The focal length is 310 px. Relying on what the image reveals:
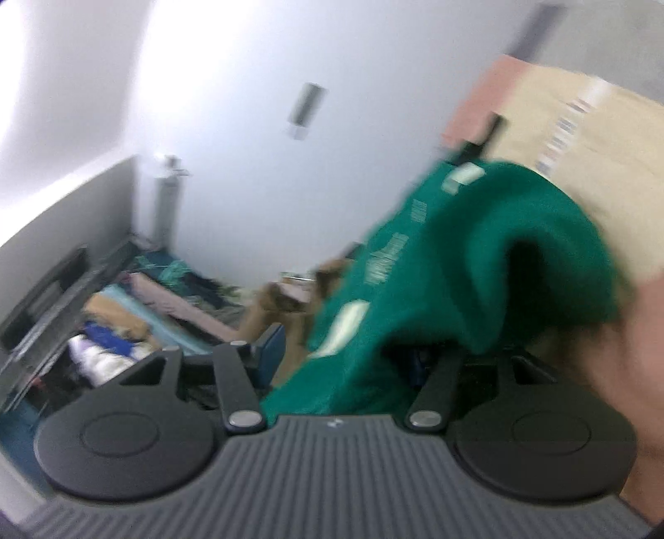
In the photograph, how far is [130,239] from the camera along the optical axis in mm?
2084

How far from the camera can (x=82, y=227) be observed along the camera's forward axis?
1.671 meters

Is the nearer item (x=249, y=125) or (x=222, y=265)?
(x=249, y=125)

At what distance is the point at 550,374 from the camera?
0.218 ft

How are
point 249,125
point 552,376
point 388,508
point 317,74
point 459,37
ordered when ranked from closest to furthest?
point 388,508 → point 552,376 → point 459,37 → point 317,74 → point 249,125

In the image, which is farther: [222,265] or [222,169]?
[222,265]

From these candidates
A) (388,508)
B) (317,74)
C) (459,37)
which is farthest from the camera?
(317,74)

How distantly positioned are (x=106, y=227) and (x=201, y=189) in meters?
0.912

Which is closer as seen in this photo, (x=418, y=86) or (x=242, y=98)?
(x=418, y=86)

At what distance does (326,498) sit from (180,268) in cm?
219.8

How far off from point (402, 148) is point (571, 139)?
139.2cm

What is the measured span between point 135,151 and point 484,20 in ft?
8.118

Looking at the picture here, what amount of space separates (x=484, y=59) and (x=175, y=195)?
2197 mm

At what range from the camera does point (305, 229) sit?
1976 mm

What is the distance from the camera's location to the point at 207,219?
212.0 cm

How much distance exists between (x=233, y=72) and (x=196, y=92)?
11.81 inches

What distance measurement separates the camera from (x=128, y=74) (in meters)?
1.528

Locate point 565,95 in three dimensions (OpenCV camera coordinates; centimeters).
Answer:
(29.3, -20.8, 27.2)

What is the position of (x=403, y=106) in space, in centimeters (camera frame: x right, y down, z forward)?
(34.4, -77.9, 142.5)

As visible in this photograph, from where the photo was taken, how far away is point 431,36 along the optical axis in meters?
1.179

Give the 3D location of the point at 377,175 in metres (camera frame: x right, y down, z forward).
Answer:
(0.229, -0.461, 1.674)

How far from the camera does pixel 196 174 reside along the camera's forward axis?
6.341 feet

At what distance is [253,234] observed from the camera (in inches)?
82.58
